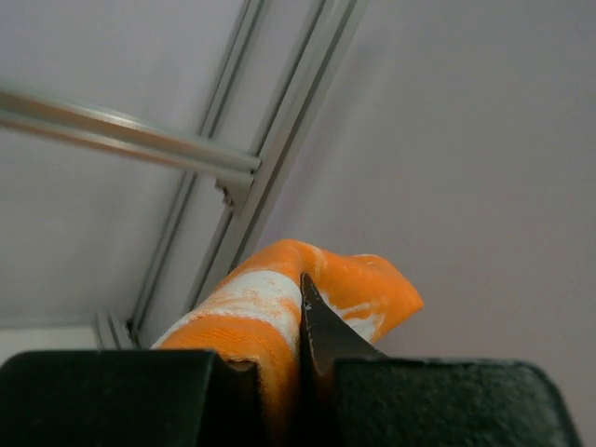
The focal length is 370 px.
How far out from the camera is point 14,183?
0.583m

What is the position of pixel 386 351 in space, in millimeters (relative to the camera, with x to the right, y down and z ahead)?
(87, 123, 360)

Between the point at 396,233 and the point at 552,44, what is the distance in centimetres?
20.1

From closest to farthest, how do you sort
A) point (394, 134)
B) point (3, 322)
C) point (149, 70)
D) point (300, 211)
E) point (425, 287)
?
point (425, 287) < point (394, 134) < point (300, 211) < point (149, 70) < point (3, 322)

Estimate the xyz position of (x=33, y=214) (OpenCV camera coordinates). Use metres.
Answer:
(-0.454, -0.021, 0.620)

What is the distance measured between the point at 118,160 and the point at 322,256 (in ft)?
2.021

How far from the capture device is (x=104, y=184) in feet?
2.174

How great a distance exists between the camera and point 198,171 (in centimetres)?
37.1

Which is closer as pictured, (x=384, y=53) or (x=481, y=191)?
(x=481, y=191)

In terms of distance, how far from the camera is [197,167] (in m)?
0.367

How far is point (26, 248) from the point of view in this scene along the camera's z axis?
0.641m

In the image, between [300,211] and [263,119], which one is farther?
[300,211]

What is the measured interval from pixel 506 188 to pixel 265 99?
1.267 feet

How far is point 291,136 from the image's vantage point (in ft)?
1.306

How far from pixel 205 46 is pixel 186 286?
0.439 meters

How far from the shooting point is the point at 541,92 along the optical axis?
287mm

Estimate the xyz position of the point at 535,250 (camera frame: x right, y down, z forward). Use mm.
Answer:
(184, 19, 279)

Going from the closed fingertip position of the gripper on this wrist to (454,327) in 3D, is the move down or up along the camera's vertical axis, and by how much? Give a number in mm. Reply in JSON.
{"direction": "down", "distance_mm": 67}

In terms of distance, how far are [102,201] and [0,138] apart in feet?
0.589

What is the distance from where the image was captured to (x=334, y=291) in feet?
0.526

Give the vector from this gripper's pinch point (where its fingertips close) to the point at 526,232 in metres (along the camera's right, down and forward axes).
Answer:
(0.184, -0.016, 0.136)

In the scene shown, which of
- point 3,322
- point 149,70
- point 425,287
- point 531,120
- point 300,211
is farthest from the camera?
point 3,322

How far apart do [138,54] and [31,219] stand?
0.336m

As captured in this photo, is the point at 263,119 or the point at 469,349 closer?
the point at 469,349

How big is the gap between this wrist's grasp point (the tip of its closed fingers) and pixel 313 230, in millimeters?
307

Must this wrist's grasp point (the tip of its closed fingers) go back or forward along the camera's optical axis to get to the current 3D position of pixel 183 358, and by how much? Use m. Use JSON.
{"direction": "back", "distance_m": 0.115}

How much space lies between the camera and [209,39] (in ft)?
2.022
